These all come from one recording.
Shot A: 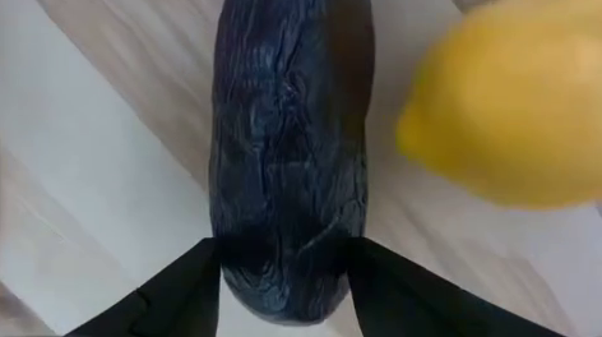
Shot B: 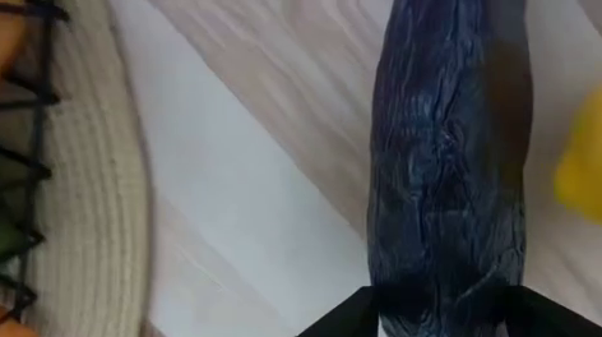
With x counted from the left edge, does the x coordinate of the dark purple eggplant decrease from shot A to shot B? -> no
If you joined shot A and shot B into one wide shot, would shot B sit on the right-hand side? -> no
